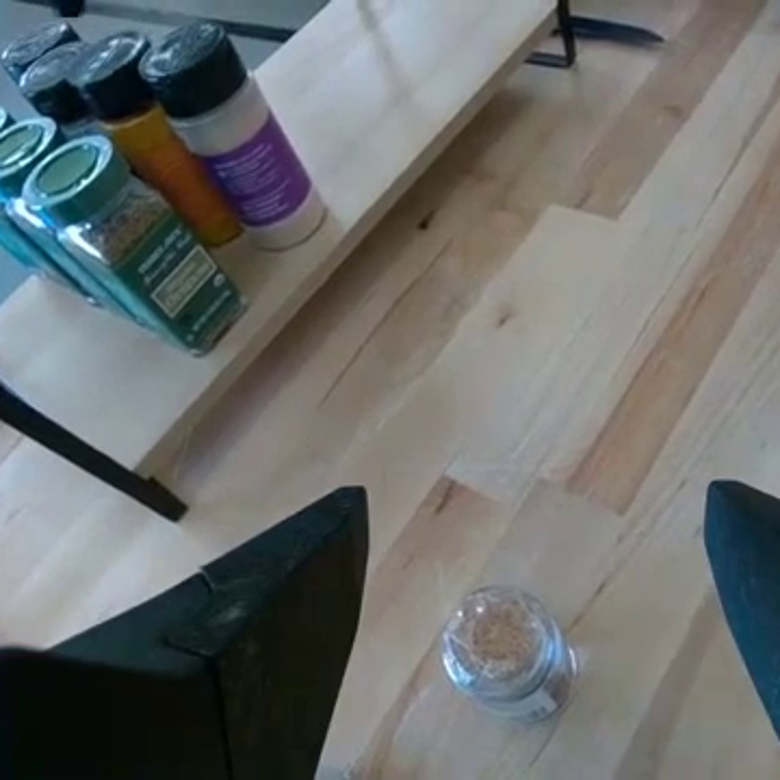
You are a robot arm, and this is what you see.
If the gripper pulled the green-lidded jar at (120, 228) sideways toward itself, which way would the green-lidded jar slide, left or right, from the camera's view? right
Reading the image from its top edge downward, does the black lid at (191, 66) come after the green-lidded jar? no
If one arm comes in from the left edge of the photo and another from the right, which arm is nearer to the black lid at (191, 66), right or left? left
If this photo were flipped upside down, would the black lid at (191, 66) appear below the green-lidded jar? yes
